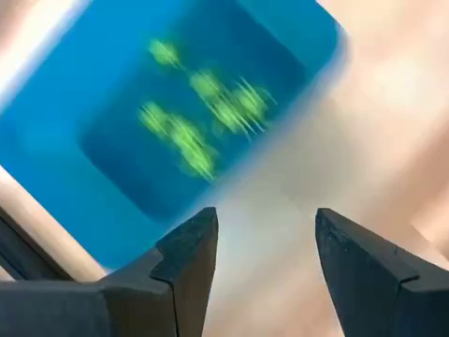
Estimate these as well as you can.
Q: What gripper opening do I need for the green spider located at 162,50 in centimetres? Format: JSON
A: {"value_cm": 1.6}
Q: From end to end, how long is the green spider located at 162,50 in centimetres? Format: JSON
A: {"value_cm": 2.4}
